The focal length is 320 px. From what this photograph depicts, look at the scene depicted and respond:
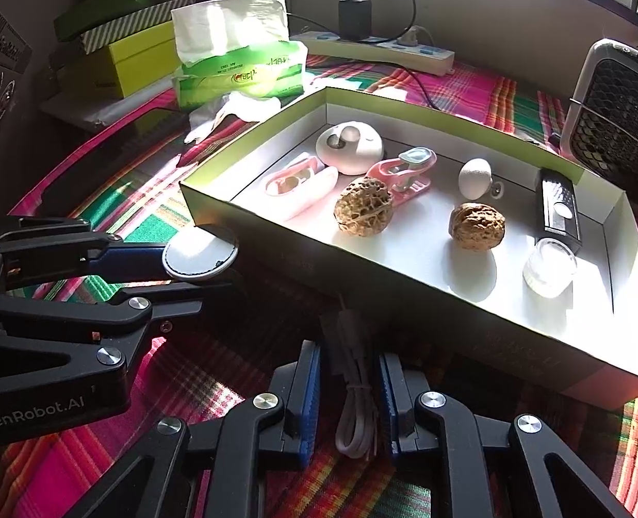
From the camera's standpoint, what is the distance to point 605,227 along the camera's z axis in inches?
6.20

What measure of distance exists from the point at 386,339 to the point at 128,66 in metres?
0.521

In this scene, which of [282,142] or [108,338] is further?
[282,142]

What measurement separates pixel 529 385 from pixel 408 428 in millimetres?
79

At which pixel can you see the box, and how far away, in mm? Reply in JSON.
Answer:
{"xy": [449, 296], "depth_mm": 97}

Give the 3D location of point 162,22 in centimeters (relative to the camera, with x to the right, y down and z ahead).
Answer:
(-27.1, -39.2, 37.3)

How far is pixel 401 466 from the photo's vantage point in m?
0.065

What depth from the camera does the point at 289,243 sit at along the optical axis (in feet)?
0.413

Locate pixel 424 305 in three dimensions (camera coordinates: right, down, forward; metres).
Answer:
(0.037, 0.017, 0.108)

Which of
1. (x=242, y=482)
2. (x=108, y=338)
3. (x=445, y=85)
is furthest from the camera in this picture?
(x=445, y=85)

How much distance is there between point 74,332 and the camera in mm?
71

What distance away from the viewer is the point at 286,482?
9.5 cm

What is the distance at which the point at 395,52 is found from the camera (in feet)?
1.173

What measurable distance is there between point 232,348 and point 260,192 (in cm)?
9.9

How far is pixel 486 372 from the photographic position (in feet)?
0.377

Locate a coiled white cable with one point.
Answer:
(354, 409)

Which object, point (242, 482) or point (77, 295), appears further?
point (77, 295)

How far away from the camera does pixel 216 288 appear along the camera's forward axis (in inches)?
4.70

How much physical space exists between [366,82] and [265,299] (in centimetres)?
29.0
